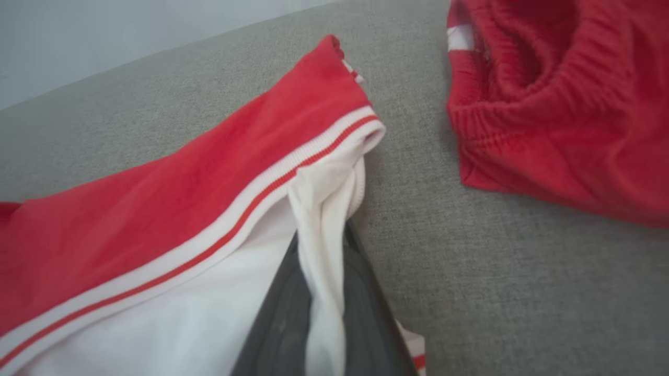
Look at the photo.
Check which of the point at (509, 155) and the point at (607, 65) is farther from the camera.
The point at (509, 155)
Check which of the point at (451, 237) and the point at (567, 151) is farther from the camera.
The point at (451, 237)
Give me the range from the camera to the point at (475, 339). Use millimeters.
80 mm
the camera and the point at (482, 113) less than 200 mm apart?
Yes
